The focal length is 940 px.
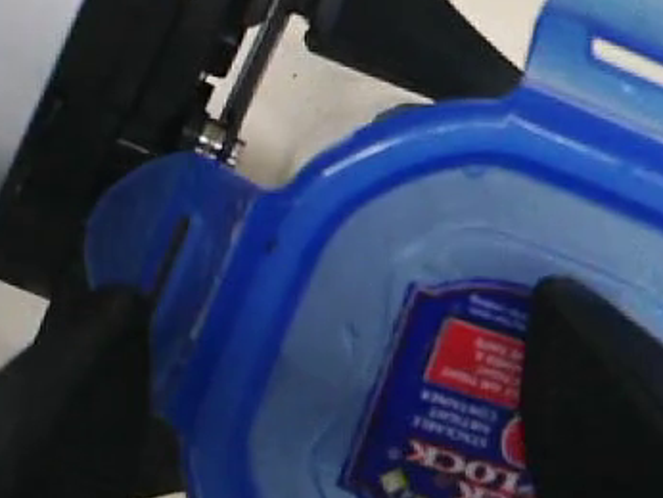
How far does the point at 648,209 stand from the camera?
123 mm

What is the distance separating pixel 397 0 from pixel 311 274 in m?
0.070

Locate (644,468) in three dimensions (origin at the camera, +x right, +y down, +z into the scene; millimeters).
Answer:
(26, 18, 84)

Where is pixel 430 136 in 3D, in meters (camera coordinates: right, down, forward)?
(0.013, -0.014, 0.120)

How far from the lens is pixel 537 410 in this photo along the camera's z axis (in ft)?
0.375

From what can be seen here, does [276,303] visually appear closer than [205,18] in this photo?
Yes

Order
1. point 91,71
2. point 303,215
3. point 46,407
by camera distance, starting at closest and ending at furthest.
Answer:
point 46,407
point 303,215
point 91,71

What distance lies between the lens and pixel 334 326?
0.124 metres

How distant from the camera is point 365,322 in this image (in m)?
0.124

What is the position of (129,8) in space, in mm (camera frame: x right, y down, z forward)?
(-35, -42, 160)

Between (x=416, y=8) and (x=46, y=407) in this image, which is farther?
(x=416, y=8)

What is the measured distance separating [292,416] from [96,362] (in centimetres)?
3.7

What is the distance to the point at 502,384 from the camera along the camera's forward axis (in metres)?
0.126

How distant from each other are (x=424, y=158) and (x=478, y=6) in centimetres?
20.5

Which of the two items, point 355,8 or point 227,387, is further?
point 355,8

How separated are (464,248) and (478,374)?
0.016m

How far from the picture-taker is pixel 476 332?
125mm

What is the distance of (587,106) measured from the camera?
124 mm

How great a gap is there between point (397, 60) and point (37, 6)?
0.078 meters

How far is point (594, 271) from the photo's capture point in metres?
0.125

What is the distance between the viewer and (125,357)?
104 mm

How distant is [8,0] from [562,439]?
8.1 centimetres

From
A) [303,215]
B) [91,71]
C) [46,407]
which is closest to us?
[46,407]
